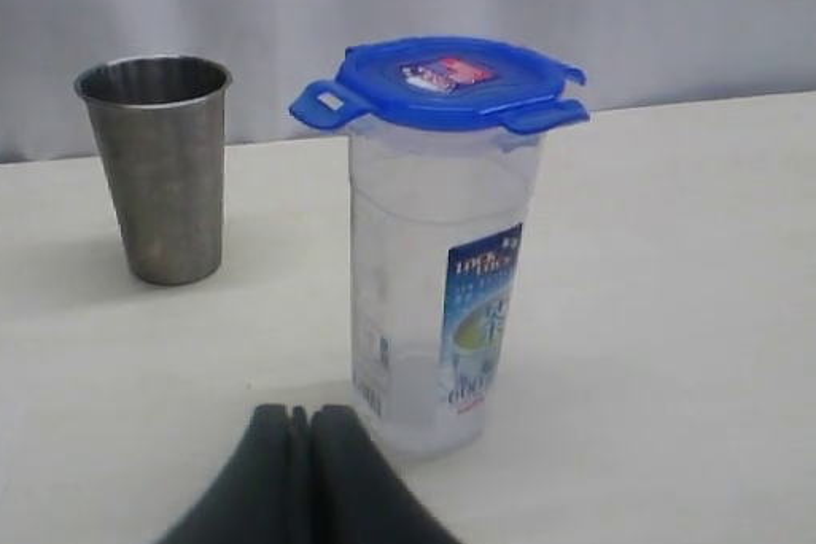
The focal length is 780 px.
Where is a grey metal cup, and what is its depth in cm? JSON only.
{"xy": [155, 110], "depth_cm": 42.0}
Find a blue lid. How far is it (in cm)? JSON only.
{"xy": [423, 83], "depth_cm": 28.4}
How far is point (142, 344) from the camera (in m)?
0.449
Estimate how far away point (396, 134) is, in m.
0.271
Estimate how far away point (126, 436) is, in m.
0.387
